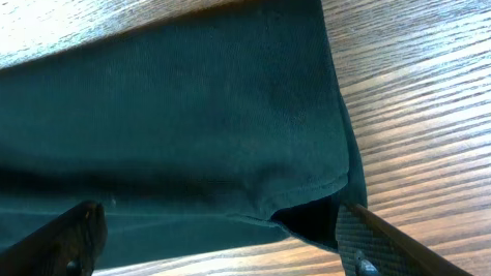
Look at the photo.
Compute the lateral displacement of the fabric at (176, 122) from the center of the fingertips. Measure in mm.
Left by 23mm.
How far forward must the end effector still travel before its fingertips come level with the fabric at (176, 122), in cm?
7.8cm.
